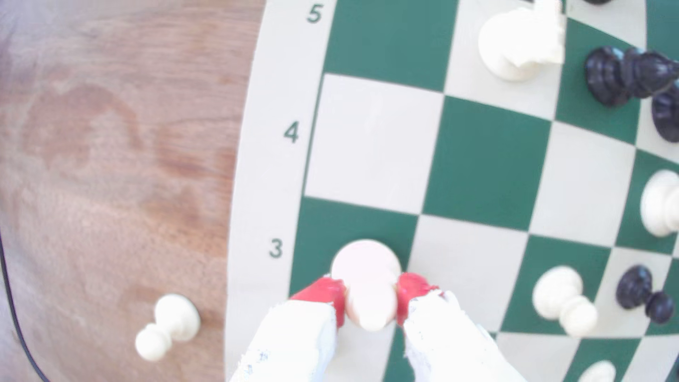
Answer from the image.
lens-to-surface at (270, 102) distance: 13.1 cm
measured depth of the surface at (117, 56): 13.1 cm
distance the surface at (117, 56) to the surface at (515, 155): 14.5 cm
the surface at (498, 233) distance from viewpoint: 13.5 cm
the surface at (515, 155) range from camera: 12.9 cm
depth at the surface at (390, 340): 14.5 cm
